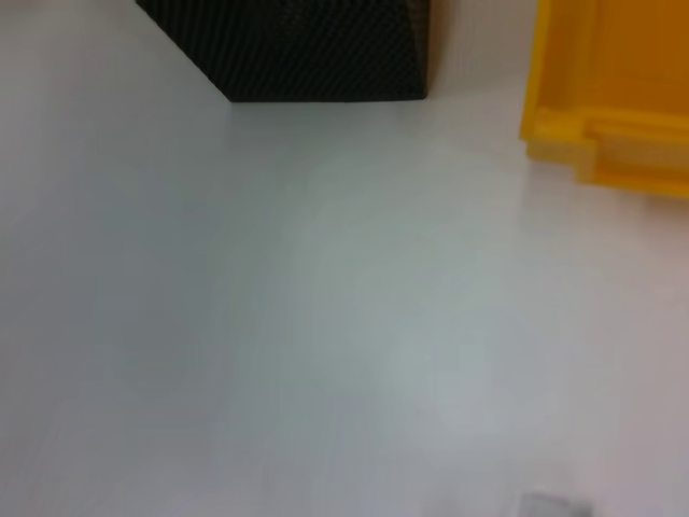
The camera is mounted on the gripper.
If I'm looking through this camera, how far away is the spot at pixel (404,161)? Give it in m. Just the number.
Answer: 0.219
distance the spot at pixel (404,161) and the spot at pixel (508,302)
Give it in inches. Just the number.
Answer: 2.3
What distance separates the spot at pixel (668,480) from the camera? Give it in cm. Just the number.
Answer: 18.7
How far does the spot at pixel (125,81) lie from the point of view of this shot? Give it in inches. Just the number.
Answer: 9.7
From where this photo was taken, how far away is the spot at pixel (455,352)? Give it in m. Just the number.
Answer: 0.205
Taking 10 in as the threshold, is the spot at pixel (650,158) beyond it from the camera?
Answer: No.
